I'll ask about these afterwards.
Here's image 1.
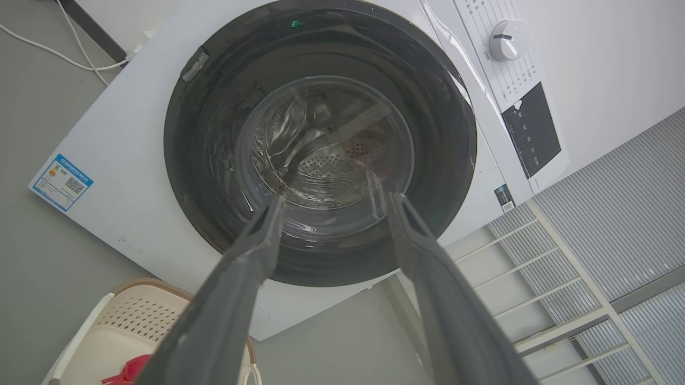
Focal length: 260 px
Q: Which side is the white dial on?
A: right
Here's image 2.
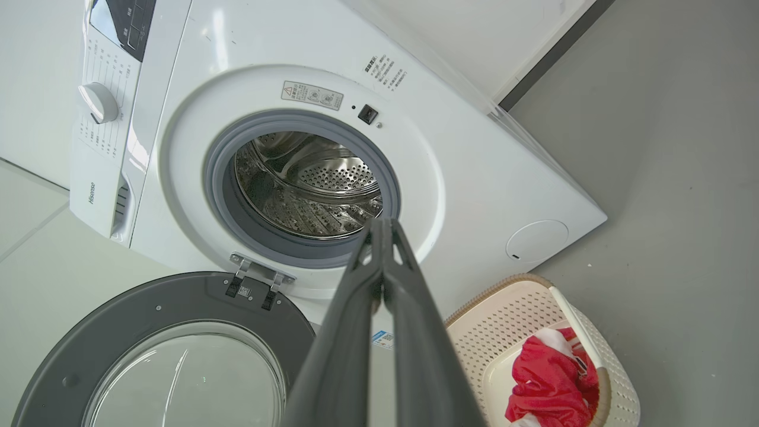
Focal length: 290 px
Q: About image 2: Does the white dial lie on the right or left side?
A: left
